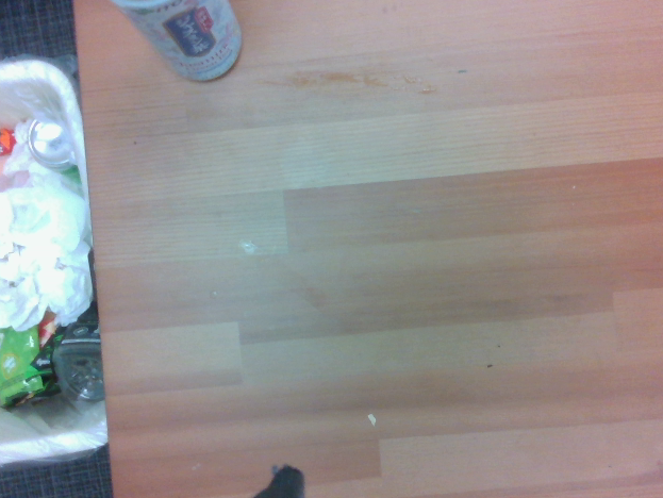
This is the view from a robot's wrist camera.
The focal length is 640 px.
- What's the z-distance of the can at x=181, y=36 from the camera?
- 0.353 m
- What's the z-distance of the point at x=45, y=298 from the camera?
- 0.620 m
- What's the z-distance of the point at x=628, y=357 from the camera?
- 0.431 m
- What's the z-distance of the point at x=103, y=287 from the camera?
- 0.437 m
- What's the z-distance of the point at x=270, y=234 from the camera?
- 0.434 m
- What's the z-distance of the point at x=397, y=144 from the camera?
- 0.433 m
